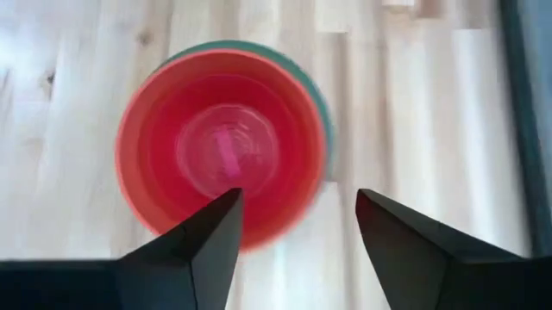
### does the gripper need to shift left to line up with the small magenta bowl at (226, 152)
yes

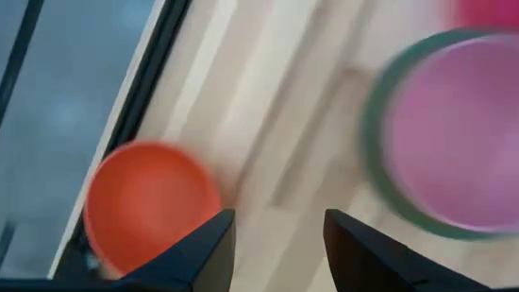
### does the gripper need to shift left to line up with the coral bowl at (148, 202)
yes

